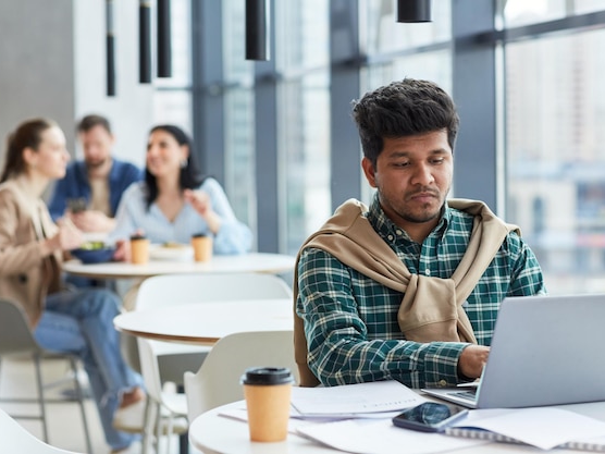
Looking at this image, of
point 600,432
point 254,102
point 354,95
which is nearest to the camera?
point 600,432

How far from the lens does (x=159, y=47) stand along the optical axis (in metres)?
4.38

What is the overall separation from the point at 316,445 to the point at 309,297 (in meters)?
0.58

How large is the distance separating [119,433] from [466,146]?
1863 mm

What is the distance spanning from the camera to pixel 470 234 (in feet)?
6.92

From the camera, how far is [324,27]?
6121 mm

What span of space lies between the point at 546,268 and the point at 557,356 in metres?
2.75

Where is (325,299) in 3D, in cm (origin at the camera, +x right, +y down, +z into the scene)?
(4, 14, 195)

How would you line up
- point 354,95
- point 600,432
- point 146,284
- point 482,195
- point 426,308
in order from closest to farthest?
point 600,432
point 426,308
point 146,284
point 482,195
point 354,95

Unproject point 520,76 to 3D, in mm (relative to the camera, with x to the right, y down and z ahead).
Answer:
(886, -610, 4242)

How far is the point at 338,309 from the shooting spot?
194 cm

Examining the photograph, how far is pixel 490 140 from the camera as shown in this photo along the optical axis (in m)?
4.26

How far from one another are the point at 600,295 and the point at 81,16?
625 cm

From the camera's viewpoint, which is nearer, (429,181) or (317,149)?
(429,181)

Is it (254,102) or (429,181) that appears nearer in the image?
(429,181)

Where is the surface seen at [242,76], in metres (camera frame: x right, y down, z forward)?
(-0.44, -1.09, 7.56)

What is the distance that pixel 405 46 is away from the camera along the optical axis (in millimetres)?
5072

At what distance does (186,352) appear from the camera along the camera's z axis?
12.2 feet

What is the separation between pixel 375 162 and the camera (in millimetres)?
2060

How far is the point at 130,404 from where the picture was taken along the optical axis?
4.35 m

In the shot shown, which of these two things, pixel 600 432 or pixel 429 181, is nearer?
pixel 600 432

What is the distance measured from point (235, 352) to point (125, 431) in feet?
6.00

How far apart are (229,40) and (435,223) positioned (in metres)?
5.83
